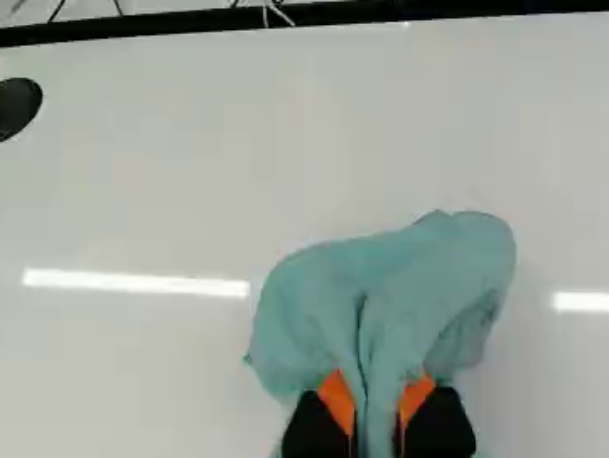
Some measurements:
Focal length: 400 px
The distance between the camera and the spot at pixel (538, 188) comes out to 11.8in.
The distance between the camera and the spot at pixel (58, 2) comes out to 22.0in.
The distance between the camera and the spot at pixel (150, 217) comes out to 14.6in.
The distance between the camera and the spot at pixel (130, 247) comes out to 14.1in.
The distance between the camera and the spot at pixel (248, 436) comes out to 9.9in.
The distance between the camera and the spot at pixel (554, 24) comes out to 15.3in.
